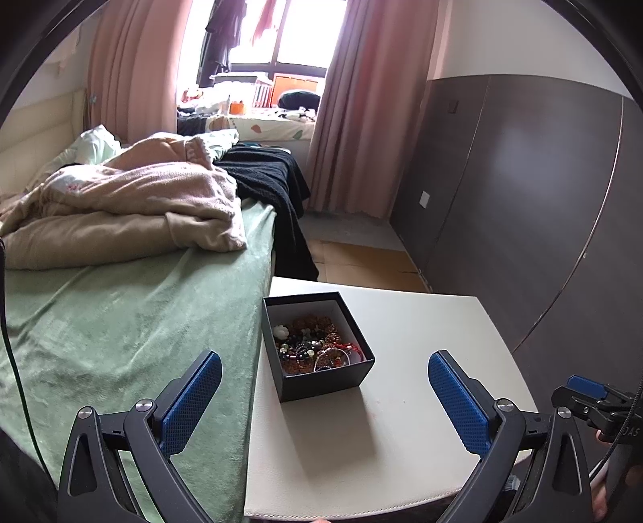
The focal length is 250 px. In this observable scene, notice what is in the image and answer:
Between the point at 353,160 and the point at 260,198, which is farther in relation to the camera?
the point at 353,160

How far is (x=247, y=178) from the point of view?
0.651 metres

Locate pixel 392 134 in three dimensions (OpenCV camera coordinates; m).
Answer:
(0.432, -0.915, 1.325)

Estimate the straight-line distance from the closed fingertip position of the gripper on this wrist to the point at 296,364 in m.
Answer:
0.135

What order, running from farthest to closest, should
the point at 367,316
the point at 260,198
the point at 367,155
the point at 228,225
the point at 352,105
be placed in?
the point at 367,155 > the point at 352,105 > the point at 260,198 > the point at 228,225 > the point at 367,316

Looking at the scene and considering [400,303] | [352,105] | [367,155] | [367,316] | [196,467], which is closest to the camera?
[196,467]

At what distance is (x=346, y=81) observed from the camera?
3.596 feet

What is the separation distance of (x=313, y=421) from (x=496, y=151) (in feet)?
3.548

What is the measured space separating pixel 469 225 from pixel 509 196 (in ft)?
0.840

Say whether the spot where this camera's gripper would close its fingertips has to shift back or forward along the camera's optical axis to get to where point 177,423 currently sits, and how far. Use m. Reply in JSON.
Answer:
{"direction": "back", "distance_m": 0.068}

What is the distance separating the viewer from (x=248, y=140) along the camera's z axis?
138.8 centimetres

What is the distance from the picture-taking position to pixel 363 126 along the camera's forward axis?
1.308 meters

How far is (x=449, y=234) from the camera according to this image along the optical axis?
106.0 cm

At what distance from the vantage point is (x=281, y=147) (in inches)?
56.88

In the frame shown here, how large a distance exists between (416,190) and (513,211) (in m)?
0.803

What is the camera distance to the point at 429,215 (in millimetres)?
1244

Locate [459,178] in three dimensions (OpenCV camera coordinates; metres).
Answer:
(0.644, -0.476, 0.969)

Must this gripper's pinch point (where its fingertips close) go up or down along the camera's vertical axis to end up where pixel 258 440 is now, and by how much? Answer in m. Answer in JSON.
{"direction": "down", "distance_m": 0.124}

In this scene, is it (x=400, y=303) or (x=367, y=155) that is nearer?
(x=400, y=303)

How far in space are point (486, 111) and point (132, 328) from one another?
53.26 inches

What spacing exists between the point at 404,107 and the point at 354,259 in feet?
3.355

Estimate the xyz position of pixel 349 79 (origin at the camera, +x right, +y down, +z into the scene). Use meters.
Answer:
(0.152, -1.170, 1.094)

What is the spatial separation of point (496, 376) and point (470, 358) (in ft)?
0.188

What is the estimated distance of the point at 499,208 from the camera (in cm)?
73.1

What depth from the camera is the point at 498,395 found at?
0.274 metres

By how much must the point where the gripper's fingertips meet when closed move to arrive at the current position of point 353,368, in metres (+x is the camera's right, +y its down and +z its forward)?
(0.031, 0.055, 0.107)

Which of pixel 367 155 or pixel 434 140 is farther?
pixel 367 155
